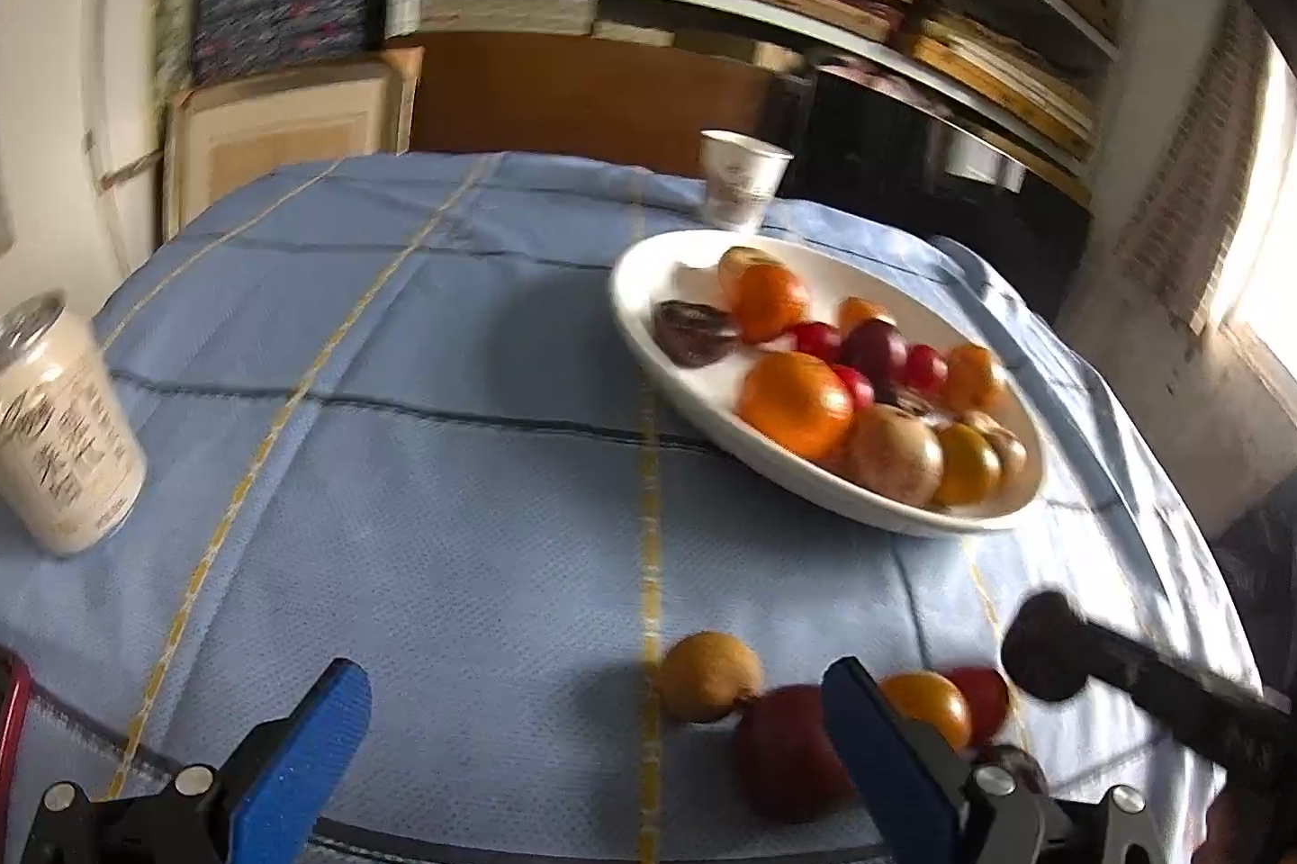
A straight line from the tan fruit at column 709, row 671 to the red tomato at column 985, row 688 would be 10.0 cm long.
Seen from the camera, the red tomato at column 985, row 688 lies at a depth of 14.4 cm.
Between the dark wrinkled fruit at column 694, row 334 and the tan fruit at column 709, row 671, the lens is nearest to the tan fruit.
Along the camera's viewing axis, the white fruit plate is 30.5 cm out.
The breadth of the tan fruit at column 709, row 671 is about 2.9 cm.
